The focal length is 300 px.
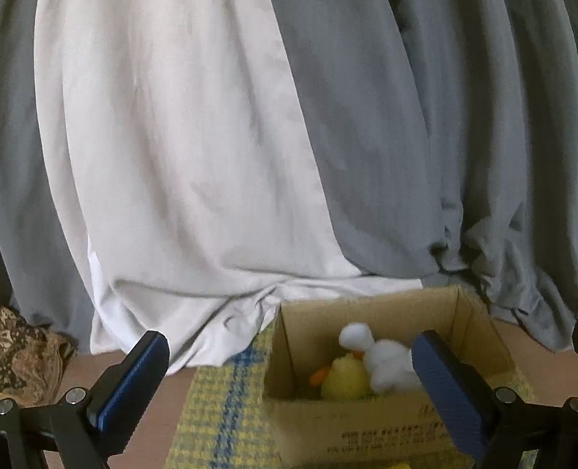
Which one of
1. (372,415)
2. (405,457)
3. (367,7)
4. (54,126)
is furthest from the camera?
(54,126)

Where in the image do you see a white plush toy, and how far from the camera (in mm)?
(384,363), 296 mm

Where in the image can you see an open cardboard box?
[384, 423]

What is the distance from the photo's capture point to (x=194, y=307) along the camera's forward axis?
0.47 m

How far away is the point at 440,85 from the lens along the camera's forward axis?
367mm

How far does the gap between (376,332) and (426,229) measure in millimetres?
187

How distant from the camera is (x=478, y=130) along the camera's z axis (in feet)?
1.30

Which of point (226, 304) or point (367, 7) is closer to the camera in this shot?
point (367, 7)

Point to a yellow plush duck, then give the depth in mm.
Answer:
(345, 380), 318 mm

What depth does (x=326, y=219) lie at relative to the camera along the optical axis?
52.0cm

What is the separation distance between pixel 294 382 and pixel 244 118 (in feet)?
1.19

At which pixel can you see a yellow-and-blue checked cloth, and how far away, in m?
(216, 447), 0.310 m

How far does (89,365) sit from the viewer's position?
473mm

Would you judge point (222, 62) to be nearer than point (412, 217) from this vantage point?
Yes

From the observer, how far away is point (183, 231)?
424 millimetres

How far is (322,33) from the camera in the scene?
351mm

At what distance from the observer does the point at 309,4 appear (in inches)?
13.20

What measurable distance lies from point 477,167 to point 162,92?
0.49 meters

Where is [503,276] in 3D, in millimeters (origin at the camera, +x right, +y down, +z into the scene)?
(408, 75, 457)

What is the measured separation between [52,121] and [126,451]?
20.35 inches

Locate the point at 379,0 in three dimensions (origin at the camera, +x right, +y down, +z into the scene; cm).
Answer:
(11.6, -30.6, 28.7)
